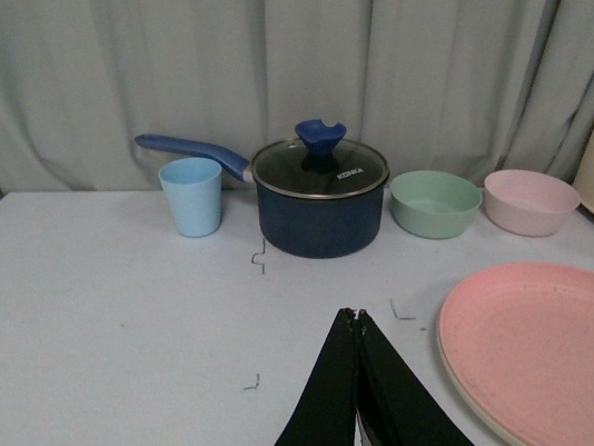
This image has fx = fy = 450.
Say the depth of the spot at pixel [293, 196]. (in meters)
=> roughly 0.489 meters
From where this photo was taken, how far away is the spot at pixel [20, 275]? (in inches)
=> roughly 20.6 inches
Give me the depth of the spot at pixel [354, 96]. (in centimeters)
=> roughly 58.3 centimeters
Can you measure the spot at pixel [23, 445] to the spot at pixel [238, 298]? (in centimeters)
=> roughly 22.2 centimeters
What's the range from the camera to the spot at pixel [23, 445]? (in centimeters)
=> roughly 34.5 centimeters
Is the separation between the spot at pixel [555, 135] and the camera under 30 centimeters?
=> nope
